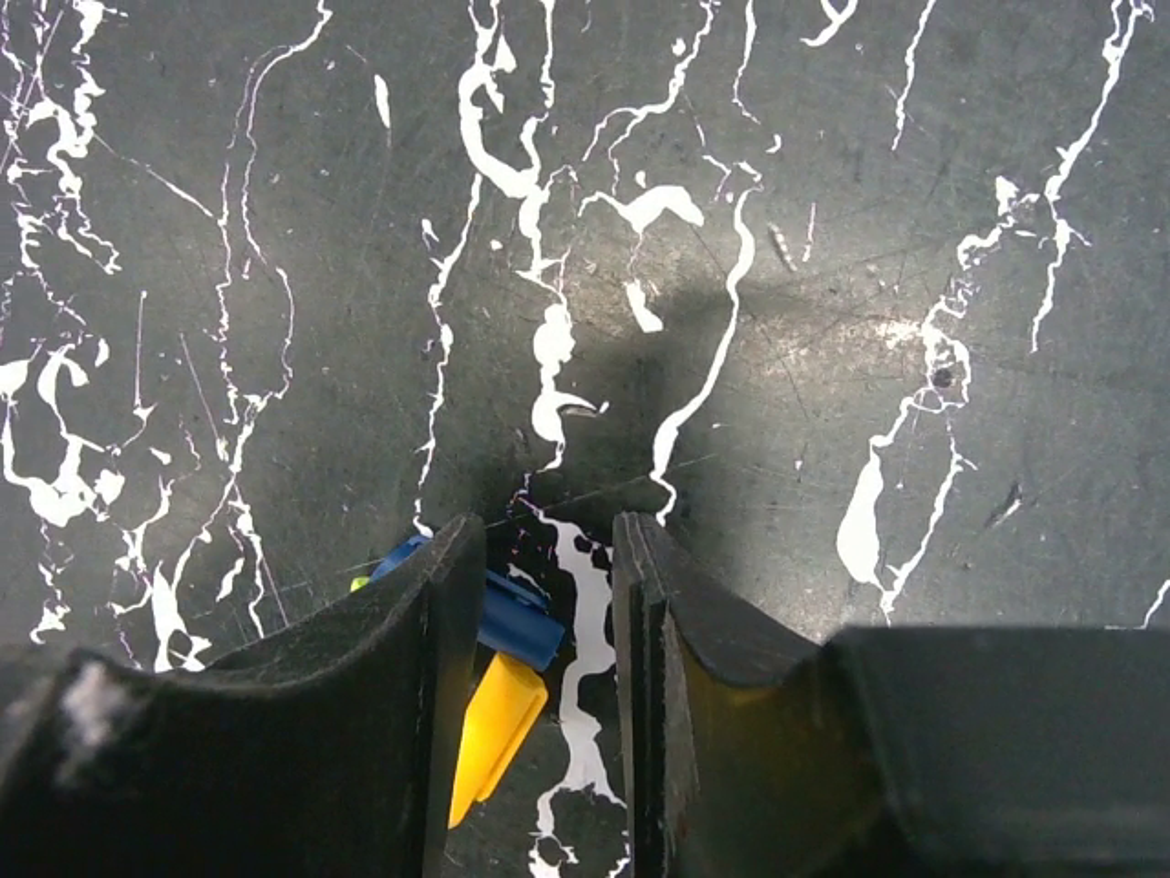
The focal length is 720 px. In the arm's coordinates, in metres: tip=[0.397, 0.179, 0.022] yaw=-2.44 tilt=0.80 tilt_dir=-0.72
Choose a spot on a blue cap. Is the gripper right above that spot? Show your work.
Blue cap: at (525, 624)
Spot straight below the gripper: (552, 520)
Gap right in the image ≈ -0.005 m
Gap up in the image ≈ -0.022 m
Image right, in the arm's axes = (cos(yaw), sin(yaw)) = (cos(-2.44), sin(-2.44)) = (-0.764, -0.645)
Image up, in the arm's axes = (-sin(yaw), cos(yaw)) = (0.645, -0.764)
Move = gap right × image right + gap up × image up = -0.005 × (-0.764, -0.645) + (-0.022) × (0.645, -0.764) = (-0.010, 0.020) m
Goal = tip + move = (0.397, 0.179) + (-0.010, 0.020) = (0.387, 0.199) m
Length of the move = √((-0.010)² + 0.020²) = 0.022 m
Lined up (within 0.02 m)? 0.022 ≥ 0.02, so no
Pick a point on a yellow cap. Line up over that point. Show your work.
Yellow cap: at (490, 732)
Spot straight below the gripper: (552, 520)
Gap right in the image ≈ -0.012 m
Gap up in the image ≈ -0.046 m
Image right, in the arm's axes = (cos(yaw), sin(yaw)) = (cos(-2.44), sin(-2.44)) = (-0.764, -0.645)
Image up, in the arm's axes = (-sin(yaw), cos(yaw)) = (0.645, -0.764)
Move = gap right × image right + gap up × image up = -0.012 × (-0.764, -0.645) + (-0.046) × (0.645, -0.764) = (-0.021, 0.043) m
Goal = tip + move = (0.397, 0.179) + (-0.021, 0.043) = (0.376, 0.222) m
Length of the move = √((-0.021)² + 0.043²) = 0.048 m
Already lined up (within 0.02 m)? 0.048 ≥ 0.02, so no
